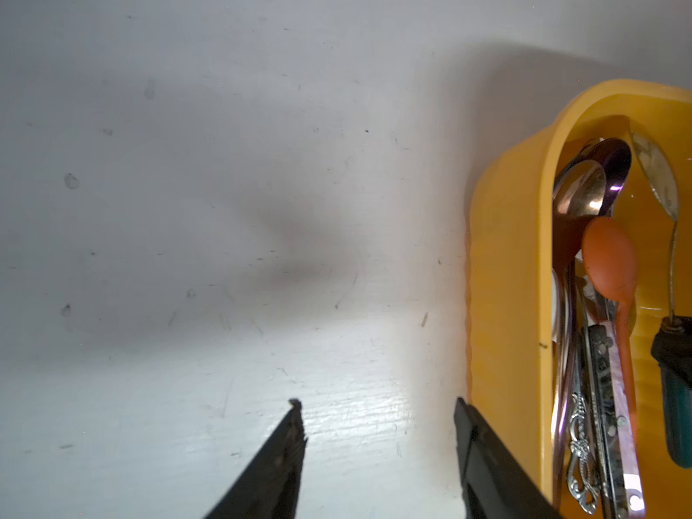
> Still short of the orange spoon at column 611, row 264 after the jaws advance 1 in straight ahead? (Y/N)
Y.
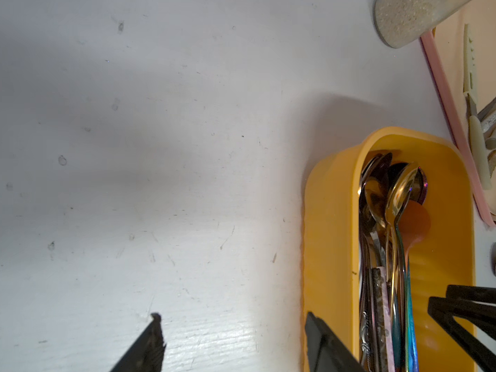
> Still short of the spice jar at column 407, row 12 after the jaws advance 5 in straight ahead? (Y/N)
Y.
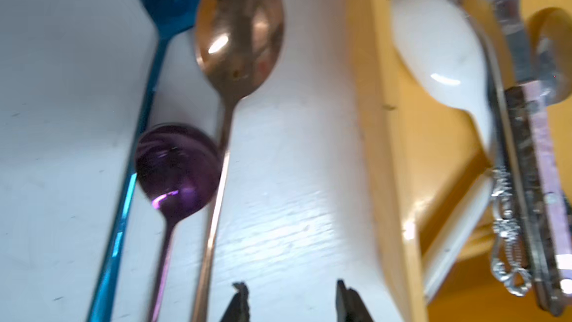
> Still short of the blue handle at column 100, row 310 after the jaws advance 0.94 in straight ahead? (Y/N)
Y.
